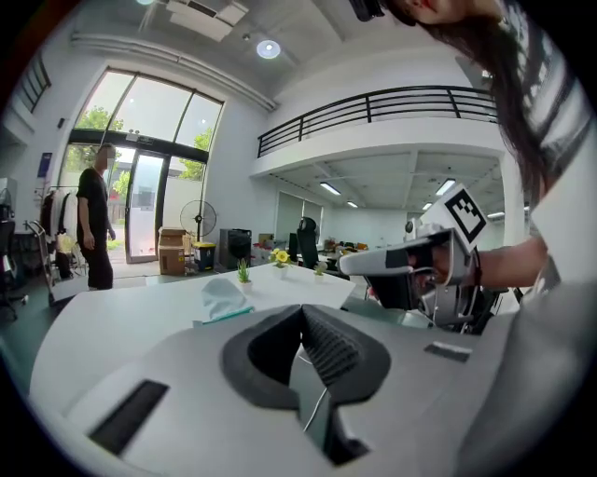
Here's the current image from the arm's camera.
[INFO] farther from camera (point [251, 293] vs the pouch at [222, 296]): point [251, 293]
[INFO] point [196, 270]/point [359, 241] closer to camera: point [196, 270]
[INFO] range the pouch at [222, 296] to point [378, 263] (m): 0.5
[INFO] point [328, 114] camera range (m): 2.3
